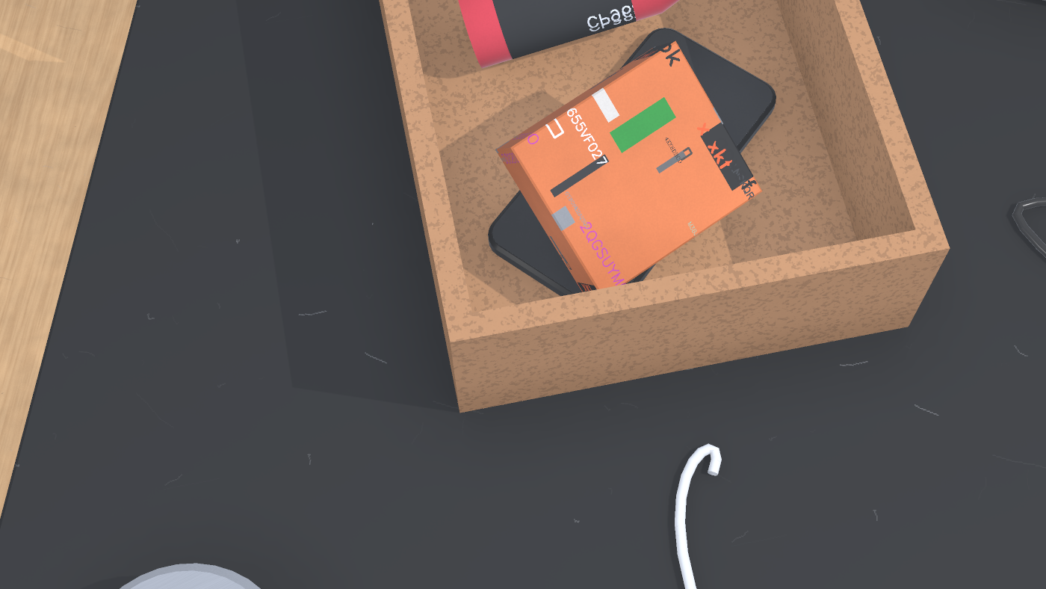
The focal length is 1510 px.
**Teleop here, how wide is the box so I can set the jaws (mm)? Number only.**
87

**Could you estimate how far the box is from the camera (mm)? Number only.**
631

